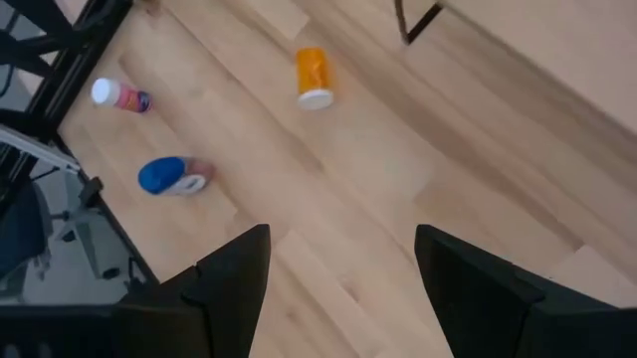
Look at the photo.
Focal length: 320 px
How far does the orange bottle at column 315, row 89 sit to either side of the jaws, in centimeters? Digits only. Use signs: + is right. -1.2
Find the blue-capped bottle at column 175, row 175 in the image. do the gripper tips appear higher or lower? lower
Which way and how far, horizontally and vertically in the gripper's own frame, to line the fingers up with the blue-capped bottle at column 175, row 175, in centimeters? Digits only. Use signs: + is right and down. (-19.9, 8.8)
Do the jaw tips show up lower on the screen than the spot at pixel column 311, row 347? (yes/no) no
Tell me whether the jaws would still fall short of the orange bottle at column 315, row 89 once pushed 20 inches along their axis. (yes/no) no
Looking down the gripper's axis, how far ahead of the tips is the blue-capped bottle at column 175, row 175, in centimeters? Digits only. 30.9
